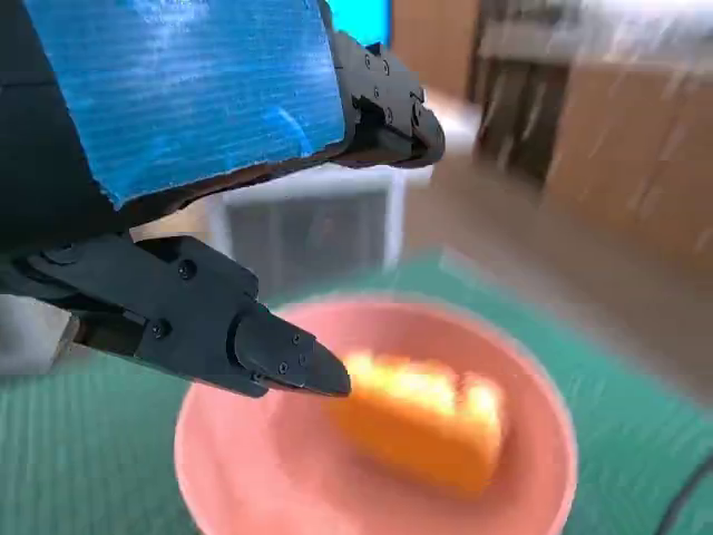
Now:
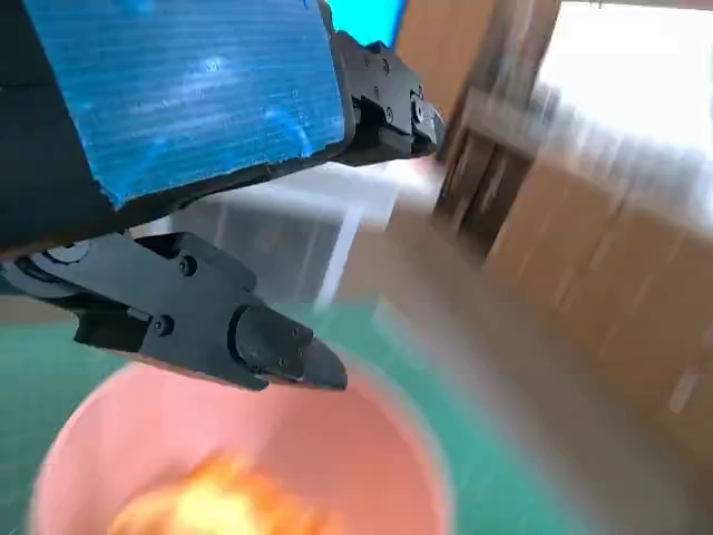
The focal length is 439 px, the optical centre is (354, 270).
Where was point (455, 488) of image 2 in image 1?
[566, 400]
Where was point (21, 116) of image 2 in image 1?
on the gripper
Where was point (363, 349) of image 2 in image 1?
[439, 292]
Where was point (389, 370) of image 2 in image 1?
[470, 306]
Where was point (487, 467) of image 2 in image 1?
[596, 375]
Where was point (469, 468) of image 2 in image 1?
[577, 379]
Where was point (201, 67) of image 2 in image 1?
on the gripper
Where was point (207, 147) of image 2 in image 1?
on the gripper
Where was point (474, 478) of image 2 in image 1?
[584, 387]
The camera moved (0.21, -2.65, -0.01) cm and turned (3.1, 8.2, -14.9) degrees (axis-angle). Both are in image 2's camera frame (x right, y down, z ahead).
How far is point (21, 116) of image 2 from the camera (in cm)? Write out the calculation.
Same point in image 1: it moves with the camera, so can't triangulate
Estimated depth ~ 4.9 cm
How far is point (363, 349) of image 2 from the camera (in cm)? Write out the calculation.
Same point in image 1: (439, 292)
Lens distortion: small
Without the rotation = (439, 292) rotated by (-3.1, -8.2, 14.9) degrees = (365, 328)
Disparity in y = 328 - 349 = -21 px
Pixels from centre = 328 - 270 = 58 px
Depth = (focal length * move down - pixels from centre * move ahead) / disparity = (439 * (-2.65) - 58 * (-0.01)) / (-21) = (-1163.35 - (-0.58)) / (-21) = -1162.77 / (-21) = 55.4 cm
